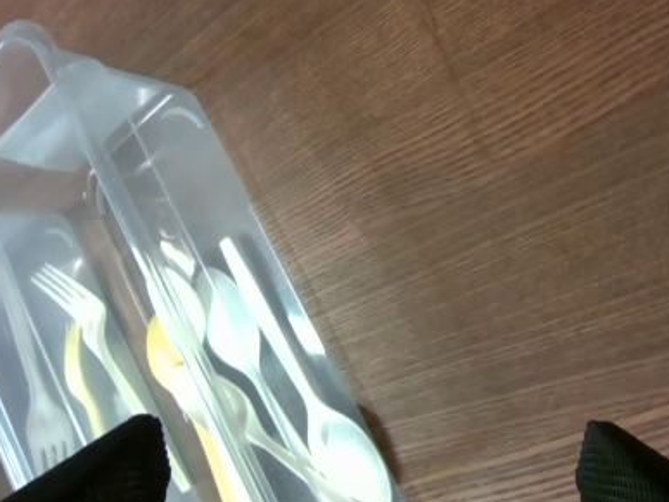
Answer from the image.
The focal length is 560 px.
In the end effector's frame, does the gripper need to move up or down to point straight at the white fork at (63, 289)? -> down
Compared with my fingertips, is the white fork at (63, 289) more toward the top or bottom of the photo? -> top
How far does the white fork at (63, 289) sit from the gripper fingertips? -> roughly 35.2 centimeters
